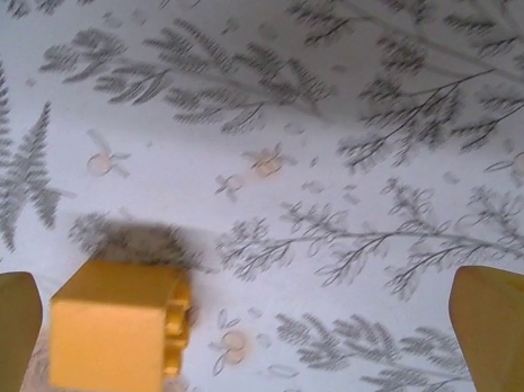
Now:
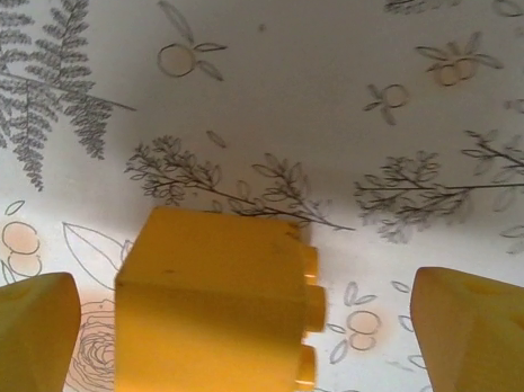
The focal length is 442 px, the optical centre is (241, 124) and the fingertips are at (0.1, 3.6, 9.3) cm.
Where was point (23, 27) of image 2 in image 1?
[6, 147]
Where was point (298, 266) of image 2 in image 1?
[167, 293]
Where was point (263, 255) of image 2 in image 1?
[147, 287]
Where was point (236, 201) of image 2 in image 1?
[140, 254]
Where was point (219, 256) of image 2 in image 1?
[119, 288]
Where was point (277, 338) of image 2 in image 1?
[148, 337]
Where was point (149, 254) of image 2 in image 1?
[75, 286]
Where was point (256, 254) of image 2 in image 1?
[143, 286]
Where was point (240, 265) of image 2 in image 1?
[130, 292]
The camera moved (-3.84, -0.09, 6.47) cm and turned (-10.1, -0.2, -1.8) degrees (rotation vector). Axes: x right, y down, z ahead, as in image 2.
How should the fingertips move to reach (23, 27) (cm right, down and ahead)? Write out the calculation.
Same point in image 1: (6, 147)
Lens distortion: small
With the camera's turn undone = (6, 147) rotated by (10.1, 0.2, 1.8) degrees = (7, 61)
Disparity in y = 61 - 27 = 34 px
Pixels from centre = 61 - 124 = -63 px
Depth = (focal length · move down - pixels from centre · move ahead) / disparity = (442 · (-0.09) - (-63) · 6.47) / 34 = (-39.78 - (-407.61)) / 34 = 367.83 / 34 = 10.8 cm
Right of the camera = (x - centre x) · depth / focal length = (23 - 241) · 10.8 / 442 = -5.3 cm
Down from the camera = (y - centre y) · depth / focal length = (27 - 124) · 10.8 / 442 = -2.4 cm
Offset = (right, down, depth) - fingertips = (-5.3, -2.4, 10.8) - (0.1, 3.6, 9.3) = (-5.4, -6.0, 1.5) cm
Is that point where the fingertips would close? no
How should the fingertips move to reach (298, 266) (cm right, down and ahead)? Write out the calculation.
Same point in image 1: (167, 293)
Lens distortion: small
With the camera's turn undone = (167, 293) rotated by (10.1, 0.2, 1.8) degrees = (168, 206)
Disparity in x = 168 - 298 = -130 px
Pixels from centre = 168 - 241 = -73 px
Depth = (focal length · move right - pixels from centre · move ahead) / disparity = (442 · (-3.84) - (-73) · 6.47) / (-130) = (-1697.28 - (-472.31)) / (-130) = -1224.97 / (-130) = 9.4 cm
Right of the camera = (x - centre x) · depth / focal length = (298 - 241) · 9.4 / 442 = 1.2 cm
Down from the camera = (y - centre y) · depth / focal length = (266 - 124) · 9.4 / 442 = 3.0 cm
Offset = (right, down, depth) - fingertips = (1.2, 3.0, 9.4) - (0.1, 3.6, 9.3) = (1.1, -0.6, 0.1) cm
Is that point where the fingertips would close? yes
